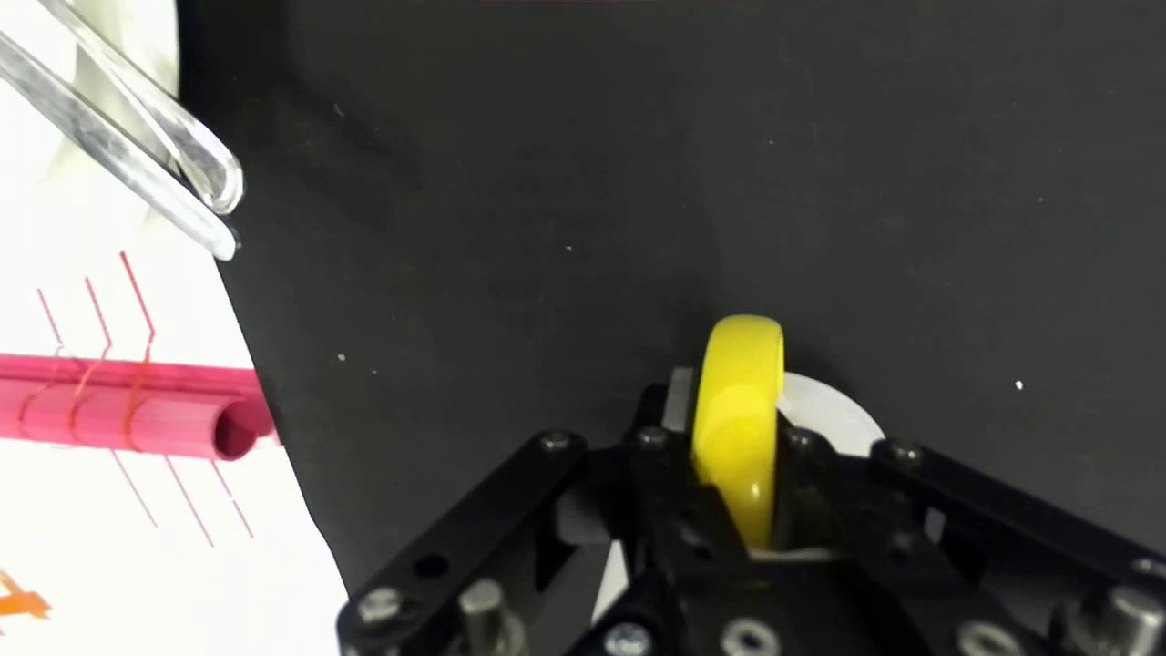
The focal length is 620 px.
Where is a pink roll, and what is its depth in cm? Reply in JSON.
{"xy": [196, 425], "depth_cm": 25.2}
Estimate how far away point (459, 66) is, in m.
0.183
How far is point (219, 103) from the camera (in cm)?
20.6
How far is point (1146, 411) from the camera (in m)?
0.182
